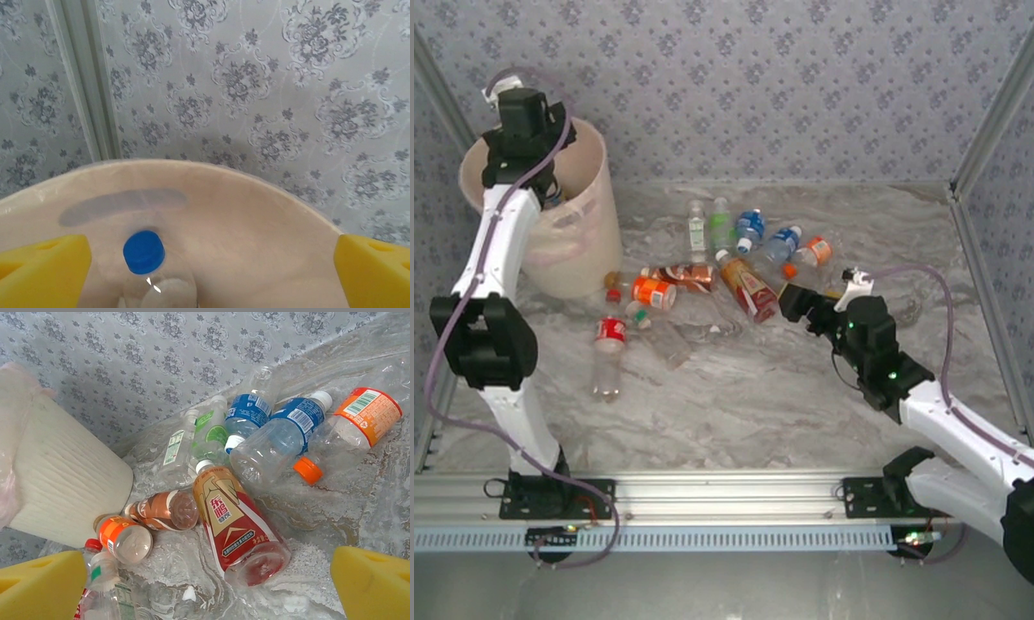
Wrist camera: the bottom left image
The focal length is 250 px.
The breadth of the red-labelled bottle near <234, 530> is about 0.062 meters.
The estimate for the length of the red-labelled bottle near <234, 530> is 0.143 meters.
The camera is separated from the red-labelled bottle near <234, 530> by 0.248 meters.
